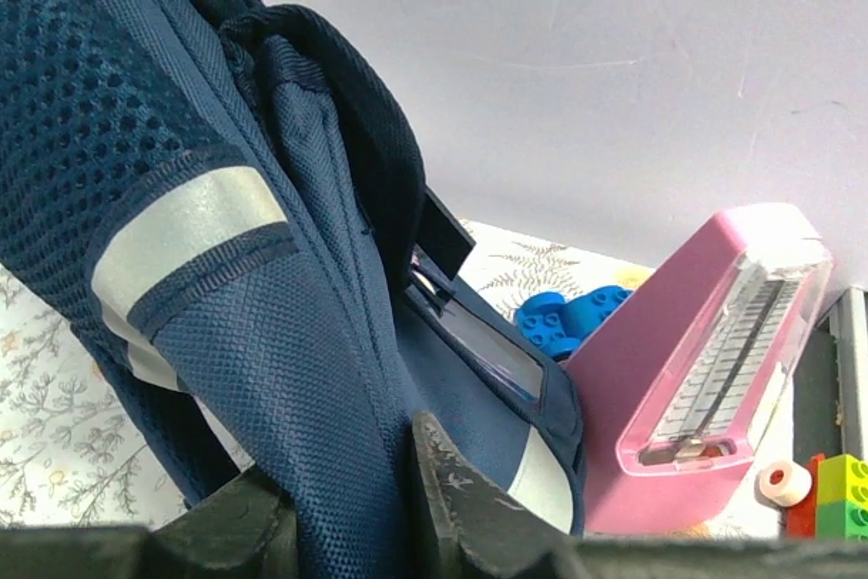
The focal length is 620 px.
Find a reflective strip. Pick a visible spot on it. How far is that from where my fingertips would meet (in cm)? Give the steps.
Where the fingertips would meet: at (370, 426), depth ≈ 14.9 cm
Reflective strip: at (223, 203), depth ≈ 10.1 cm
Ahead = object depth − fingertip depth = 10.1 − 14.9 = -4.8 cm
Right of the fingertips ≈ -2.3 cm
Down from the fingertips ≈ -4.3 cm
Straight-line distance = √(ahead² + right² + down²) = √((-4.8)² + (-2.3)² + (-4.3)²) = 6.8 cm
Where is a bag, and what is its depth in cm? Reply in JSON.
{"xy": [168, 139], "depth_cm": 10.1}
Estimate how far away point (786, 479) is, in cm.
37.4
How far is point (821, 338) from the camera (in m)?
0.481
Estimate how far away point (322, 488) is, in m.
0.100
